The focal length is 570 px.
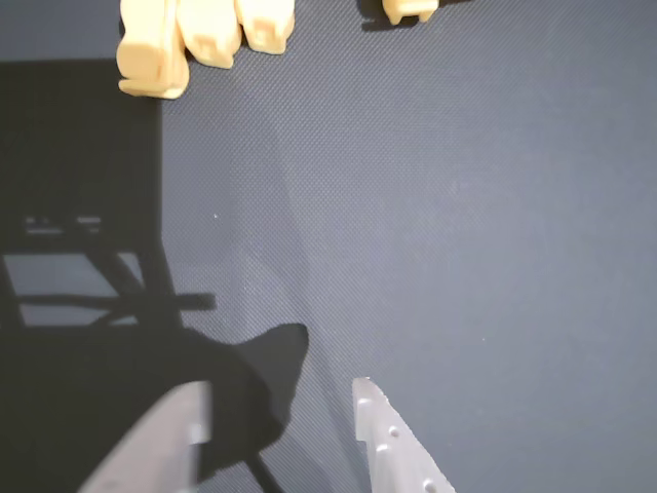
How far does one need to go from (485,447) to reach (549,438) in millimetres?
20

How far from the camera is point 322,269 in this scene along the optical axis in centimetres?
14.1

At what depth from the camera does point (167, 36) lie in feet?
0.36

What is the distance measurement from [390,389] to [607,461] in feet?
0.26

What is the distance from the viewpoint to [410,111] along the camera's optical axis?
137 millimetres

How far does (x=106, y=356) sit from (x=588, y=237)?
5.44 inches

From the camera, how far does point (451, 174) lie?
13.9 cm

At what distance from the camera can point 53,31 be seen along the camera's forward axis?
0.403ft

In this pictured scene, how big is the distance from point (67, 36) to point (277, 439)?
0.13 m

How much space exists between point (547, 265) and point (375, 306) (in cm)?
4.7

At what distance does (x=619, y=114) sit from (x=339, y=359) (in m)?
0.10

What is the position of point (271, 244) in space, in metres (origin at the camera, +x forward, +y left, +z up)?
(0.139, 0.024, 0.000)

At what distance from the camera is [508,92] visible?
13.8 cm

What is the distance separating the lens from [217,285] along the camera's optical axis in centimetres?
14.0

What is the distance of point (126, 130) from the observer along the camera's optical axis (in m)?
0.13

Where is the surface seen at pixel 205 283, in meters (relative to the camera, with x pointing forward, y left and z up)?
(0.139, 0.042, -0.010)

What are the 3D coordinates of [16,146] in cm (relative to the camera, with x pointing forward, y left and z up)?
(12.8, 10.1, 2.8)

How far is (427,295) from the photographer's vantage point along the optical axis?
14.4 centimetres
